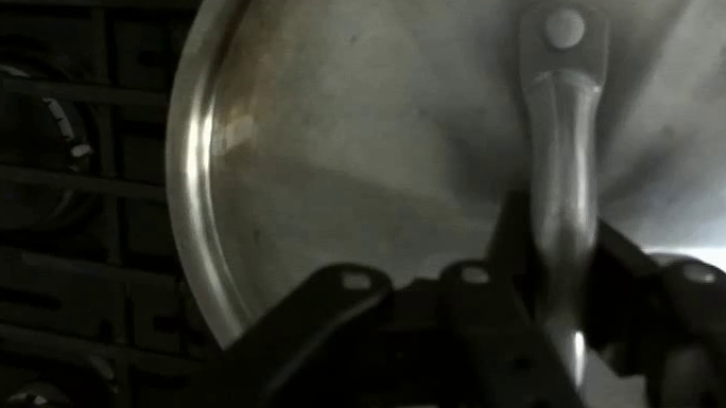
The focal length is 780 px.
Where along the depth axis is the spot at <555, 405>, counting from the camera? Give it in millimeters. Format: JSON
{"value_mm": 90}
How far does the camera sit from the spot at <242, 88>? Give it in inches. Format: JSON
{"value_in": 7.8}
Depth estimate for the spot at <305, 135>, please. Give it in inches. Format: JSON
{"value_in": 7.8}
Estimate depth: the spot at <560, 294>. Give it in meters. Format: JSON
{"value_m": 0.156}
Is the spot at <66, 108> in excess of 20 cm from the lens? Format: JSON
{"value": true}
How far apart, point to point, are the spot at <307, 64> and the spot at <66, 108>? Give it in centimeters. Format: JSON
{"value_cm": 32.7}
